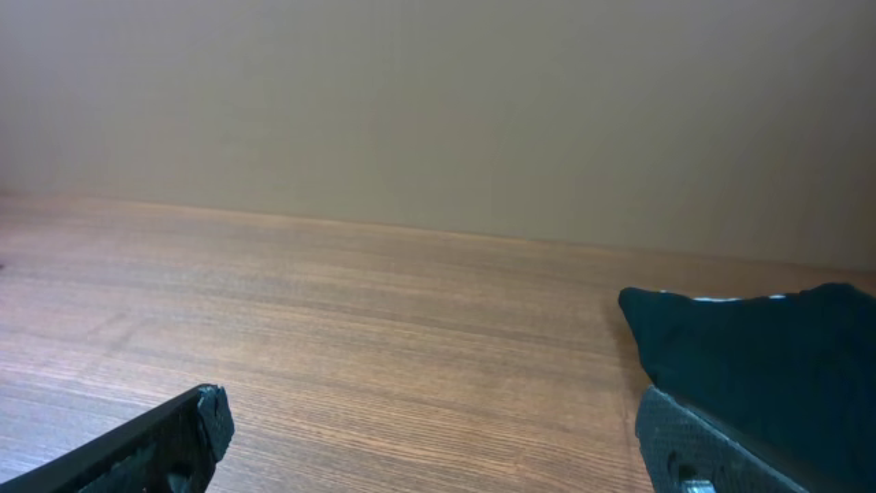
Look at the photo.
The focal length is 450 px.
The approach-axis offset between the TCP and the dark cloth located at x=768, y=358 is 9 in.
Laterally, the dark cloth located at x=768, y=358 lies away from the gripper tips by 11 in right.
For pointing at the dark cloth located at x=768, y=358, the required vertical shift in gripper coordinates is down.
